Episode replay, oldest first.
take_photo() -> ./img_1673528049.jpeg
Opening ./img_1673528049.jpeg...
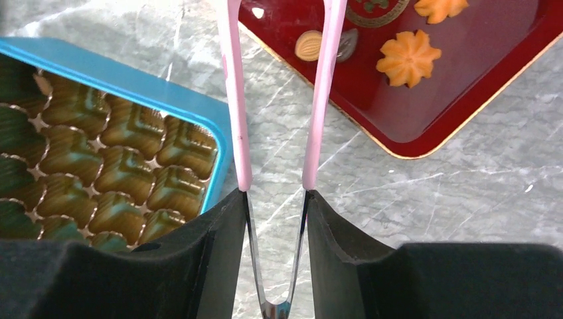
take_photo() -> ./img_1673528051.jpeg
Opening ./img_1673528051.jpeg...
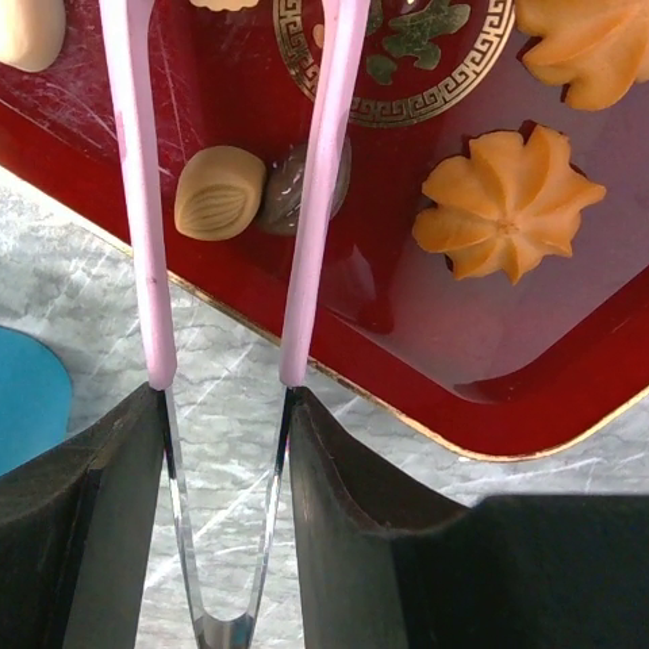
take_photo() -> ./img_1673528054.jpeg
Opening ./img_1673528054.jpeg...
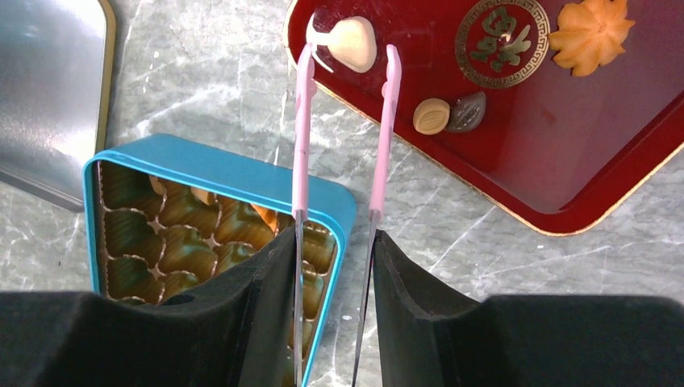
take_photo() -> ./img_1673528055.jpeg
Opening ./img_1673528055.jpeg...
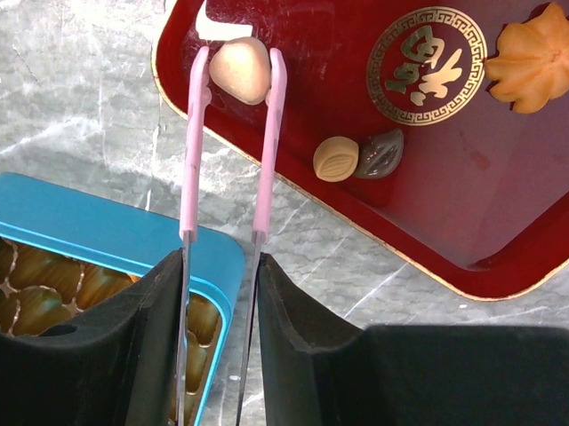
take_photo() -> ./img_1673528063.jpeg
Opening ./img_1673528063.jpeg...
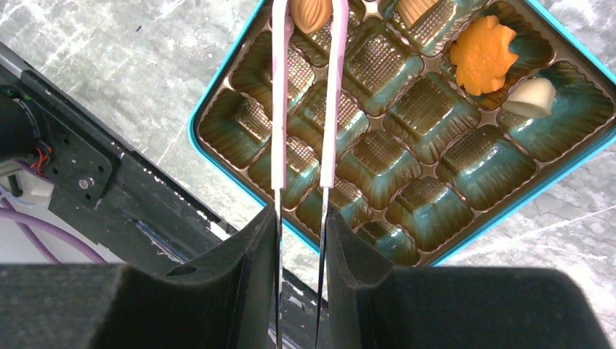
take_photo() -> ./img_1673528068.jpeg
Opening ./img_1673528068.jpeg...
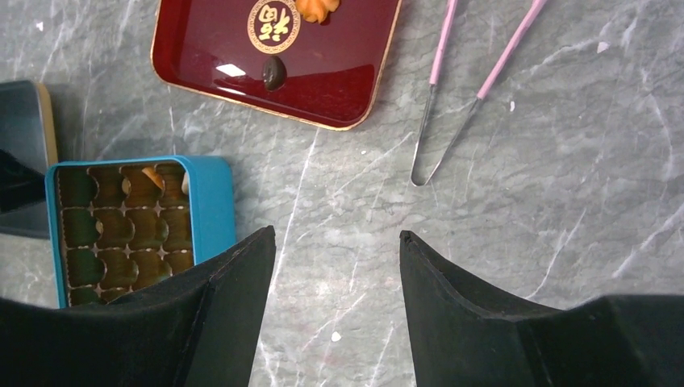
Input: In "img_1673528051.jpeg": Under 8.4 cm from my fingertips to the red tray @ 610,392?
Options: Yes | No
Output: No
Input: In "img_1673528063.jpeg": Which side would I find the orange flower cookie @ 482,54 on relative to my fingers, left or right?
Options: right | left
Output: right
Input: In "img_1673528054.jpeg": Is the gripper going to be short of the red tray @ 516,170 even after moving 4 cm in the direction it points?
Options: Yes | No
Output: Yes
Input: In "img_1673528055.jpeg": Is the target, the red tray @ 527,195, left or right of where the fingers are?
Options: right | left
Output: right
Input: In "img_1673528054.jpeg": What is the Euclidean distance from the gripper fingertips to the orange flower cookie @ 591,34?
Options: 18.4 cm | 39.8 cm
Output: 18.4 cm
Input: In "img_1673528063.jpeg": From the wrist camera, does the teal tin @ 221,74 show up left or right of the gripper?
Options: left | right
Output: left
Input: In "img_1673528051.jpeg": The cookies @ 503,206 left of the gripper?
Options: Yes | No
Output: No
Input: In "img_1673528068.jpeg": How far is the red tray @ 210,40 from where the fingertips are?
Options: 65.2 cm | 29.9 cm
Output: 29.9 cm
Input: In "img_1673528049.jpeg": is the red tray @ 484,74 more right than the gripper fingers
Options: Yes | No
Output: Yes
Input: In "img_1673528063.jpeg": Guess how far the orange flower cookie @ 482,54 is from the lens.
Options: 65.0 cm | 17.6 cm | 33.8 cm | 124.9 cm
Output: 17.6 cm
